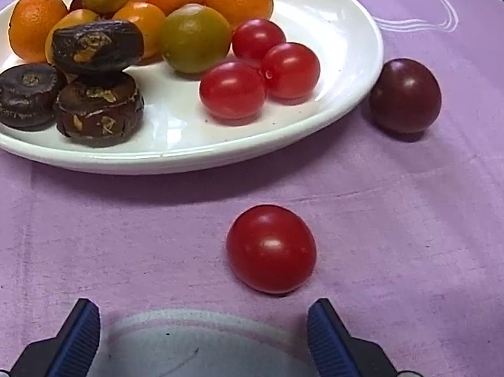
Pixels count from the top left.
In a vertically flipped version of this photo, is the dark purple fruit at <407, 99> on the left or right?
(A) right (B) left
A
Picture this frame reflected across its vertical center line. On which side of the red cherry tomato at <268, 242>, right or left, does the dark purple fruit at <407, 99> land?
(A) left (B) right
A
